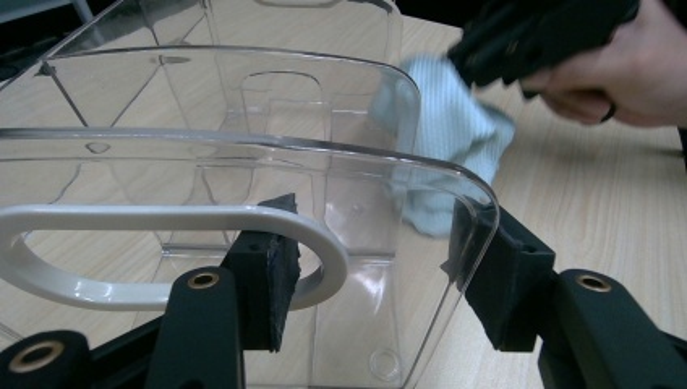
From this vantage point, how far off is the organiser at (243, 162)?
The organiser at (243, 162) lies at roughly 6.9 centimeters from the camera.
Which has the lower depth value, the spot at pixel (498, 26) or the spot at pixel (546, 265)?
Of the spot at pixel (498, 26) and the spot at pixel (546, 265), the one in front from the camera's view is the spot at pixel (546, 265).
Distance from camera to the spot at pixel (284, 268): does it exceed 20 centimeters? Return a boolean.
false
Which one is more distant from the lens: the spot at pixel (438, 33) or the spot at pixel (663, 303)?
Checking the spot at pixel (438, 33) against the spot at pixel (663, 303), the farther from the camera turns out to be the spot at pixel (438, 33).
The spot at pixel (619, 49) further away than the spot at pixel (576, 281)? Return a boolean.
true
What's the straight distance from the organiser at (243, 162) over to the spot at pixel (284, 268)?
The organiser at (243, 162) and the spot at pixel (284, 268) sit about 2.8 centimeters from each other.
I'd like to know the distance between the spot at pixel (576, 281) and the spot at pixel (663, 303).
Going straight from the spot at pixel (576, 281) to the spot at pixel (663, 303) covers 19.7 centimeters.
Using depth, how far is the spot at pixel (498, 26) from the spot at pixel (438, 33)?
From the spot at pixel (498, 26) to the spot at pixel (438, 33) it is 26.0 centimeters.
